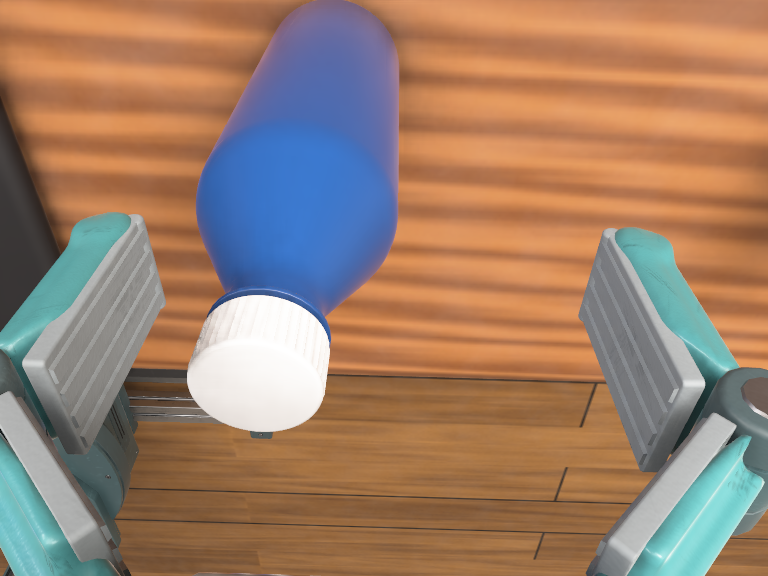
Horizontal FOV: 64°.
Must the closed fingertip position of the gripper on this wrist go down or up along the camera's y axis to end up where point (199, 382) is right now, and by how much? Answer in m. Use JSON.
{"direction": "down", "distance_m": 0.027}

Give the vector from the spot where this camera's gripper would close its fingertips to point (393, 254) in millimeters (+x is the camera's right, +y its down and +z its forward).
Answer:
(9, -16, 250)

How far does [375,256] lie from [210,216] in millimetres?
50

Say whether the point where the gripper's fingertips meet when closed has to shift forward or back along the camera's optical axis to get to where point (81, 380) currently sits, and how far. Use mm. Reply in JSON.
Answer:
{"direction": "back", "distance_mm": 31}

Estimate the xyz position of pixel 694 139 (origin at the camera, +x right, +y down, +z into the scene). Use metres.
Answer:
(0.170, -0.081, 0.334)

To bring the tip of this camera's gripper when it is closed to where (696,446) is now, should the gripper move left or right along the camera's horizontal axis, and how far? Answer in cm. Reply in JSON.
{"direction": "right", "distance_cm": 4.6}

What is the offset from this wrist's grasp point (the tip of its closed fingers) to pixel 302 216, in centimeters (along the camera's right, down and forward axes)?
(-2.0, -1.4, 2.9)

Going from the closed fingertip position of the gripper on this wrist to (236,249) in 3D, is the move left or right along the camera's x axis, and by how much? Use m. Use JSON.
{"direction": "left", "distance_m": 0.037}

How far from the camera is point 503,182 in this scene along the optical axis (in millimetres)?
353

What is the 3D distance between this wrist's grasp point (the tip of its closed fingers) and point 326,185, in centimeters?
4.5

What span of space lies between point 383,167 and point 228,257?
57 millimetres

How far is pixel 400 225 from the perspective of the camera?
14.68 inches

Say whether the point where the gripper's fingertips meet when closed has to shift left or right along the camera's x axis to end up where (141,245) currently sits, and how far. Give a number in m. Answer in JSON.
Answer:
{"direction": "left", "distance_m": 0.048}

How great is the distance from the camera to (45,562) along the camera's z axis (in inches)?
2.98

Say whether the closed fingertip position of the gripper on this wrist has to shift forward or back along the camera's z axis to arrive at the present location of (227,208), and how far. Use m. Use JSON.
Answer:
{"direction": "forward", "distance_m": 0.035}

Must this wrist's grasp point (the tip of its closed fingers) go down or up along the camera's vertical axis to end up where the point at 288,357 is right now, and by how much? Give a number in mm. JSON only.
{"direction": "down", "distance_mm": 21}

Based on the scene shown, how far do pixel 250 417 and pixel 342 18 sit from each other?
0.625 feet

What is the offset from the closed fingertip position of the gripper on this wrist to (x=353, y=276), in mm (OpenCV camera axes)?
(-6, 2, 42)

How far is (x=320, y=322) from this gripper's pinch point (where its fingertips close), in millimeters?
25

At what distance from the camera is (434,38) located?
303mm
